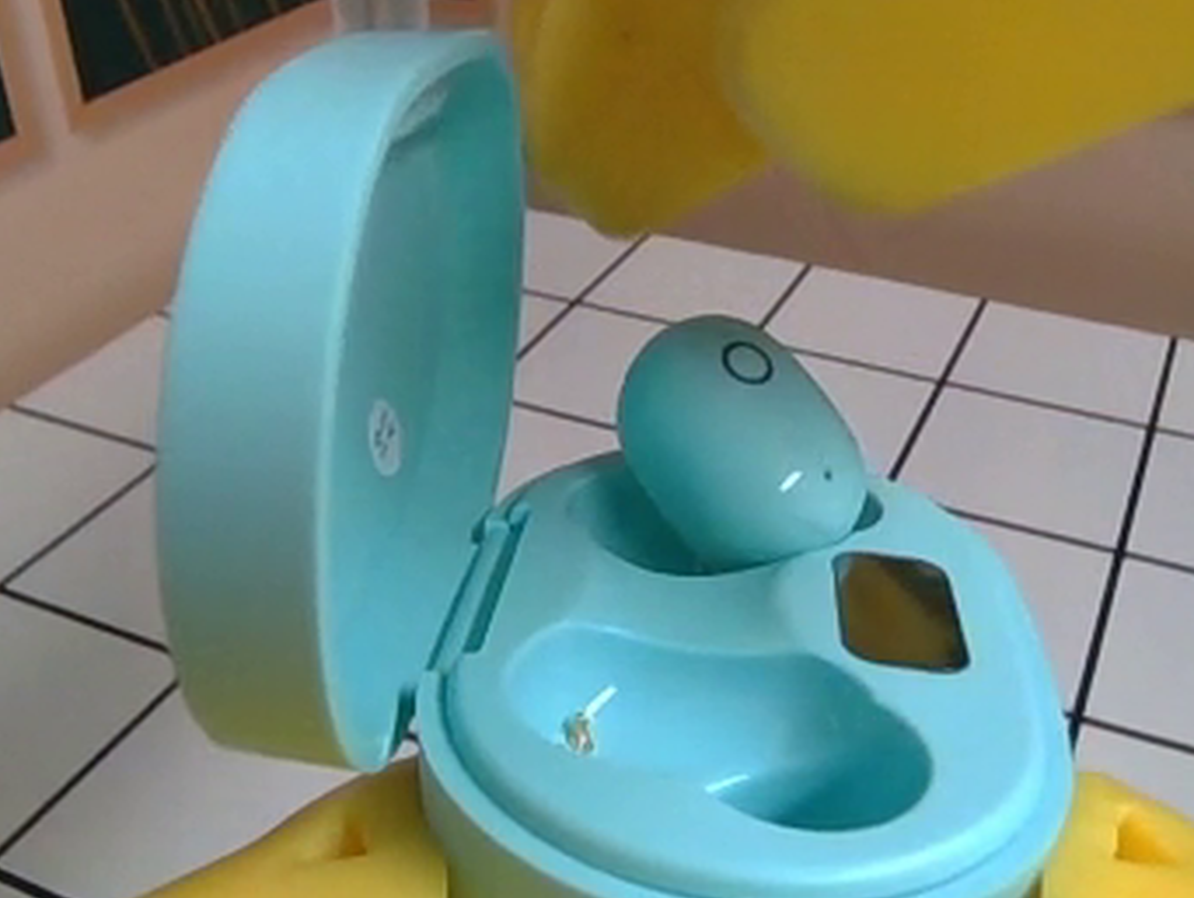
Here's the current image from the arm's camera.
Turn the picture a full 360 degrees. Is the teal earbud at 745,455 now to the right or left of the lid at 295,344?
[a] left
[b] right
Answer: [b]
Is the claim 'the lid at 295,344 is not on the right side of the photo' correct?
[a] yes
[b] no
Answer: [a]
